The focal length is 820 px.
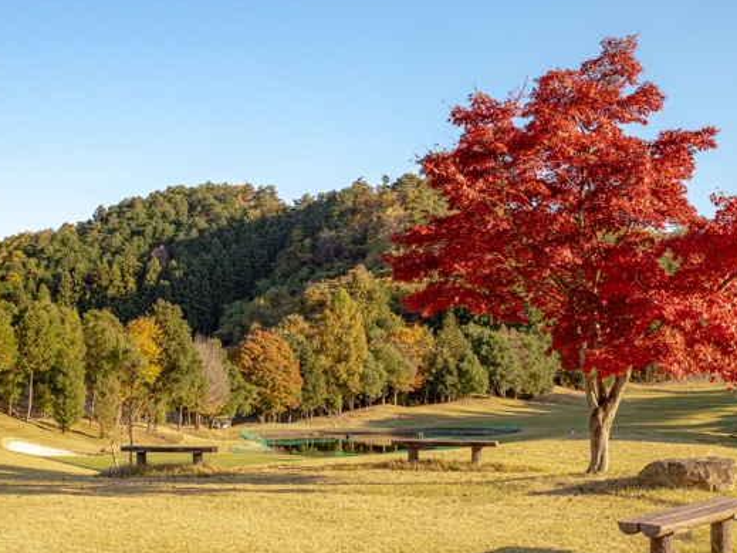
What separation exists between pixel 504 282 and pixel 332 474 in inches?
245

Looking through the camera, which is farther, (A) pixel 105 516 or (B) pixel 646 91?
(B) pixel 646 91

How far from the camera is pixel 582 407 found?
79.0 m

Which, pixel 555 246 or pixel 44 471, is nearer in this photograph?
pixel 555 246

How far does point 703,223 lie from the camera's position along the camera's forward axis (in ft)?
55.3

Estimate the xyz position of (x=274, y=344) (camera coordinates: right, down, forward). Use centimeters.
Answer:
(-815, 574, 7041)

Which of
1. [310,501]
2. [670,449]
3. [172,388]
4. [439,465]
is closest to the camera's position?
[310,501]

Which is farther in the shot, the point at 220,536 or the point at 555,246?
the point at 555,246

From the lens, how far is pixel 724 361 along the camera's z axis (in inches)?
648

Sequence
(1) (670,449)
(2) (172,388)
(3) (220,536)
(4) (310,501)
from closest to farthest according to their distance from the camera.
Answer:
1. (3) (220,536)
2. (4) (310,501)
3. (1) (670,449)
4. (2) (172,388)

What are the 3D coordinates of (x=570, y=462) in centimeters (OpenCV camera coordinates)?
(488, 449, 2106)

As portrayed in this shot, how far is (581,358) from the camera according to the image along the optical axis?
1810 cm

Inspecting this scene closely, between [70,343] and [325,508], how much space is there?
176 feet

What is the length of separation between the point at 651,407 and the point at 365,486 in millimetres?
56205

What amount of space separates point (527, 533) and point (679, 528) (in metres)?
3.38

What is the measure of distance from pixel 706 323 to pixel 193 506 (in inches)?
392

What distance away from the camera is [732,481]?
634 inches

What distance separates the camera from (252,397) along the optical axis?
69.3m

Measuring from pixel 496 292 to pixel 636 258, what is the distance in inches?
128

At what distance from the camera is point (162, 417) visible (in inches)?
2447

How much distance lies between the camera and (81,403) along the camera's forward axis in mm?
58794

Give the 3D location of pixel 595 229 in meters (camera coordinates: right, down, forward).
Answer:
(4.57, -0.99, 16.99)

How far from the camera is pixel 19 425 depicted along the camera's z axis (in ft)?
199
